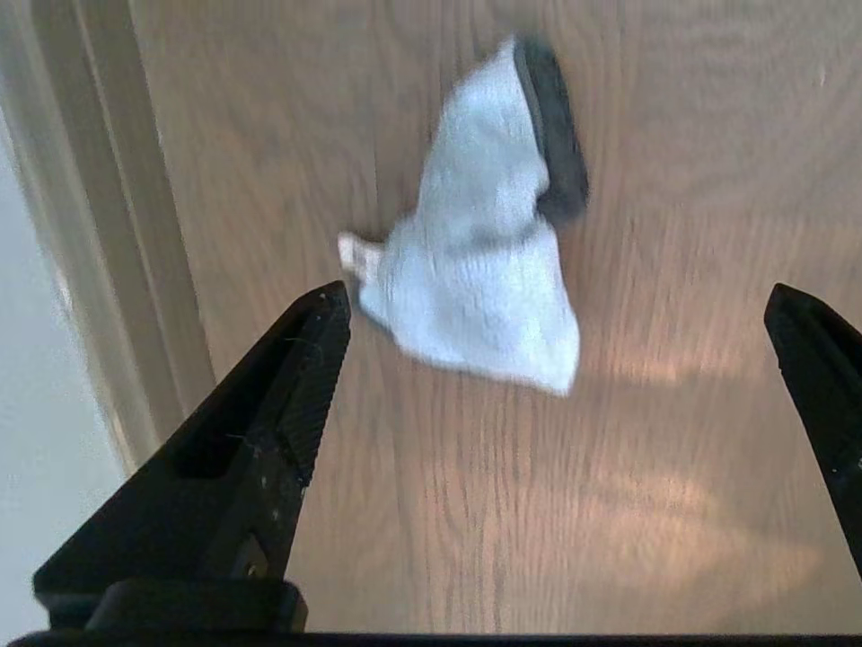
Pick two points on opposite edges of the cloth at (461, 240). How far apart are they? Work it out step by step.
True size: about 14.7 cm
Edge pixels: (454, 368), (472, 71)
Apparent size = sqrt((472 - 454)^2 + (368 - 71)^2) = 298 px
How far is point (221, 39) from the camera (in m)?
0.27
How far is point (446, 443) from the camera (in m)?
0.38
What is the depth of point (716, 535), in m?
0.40
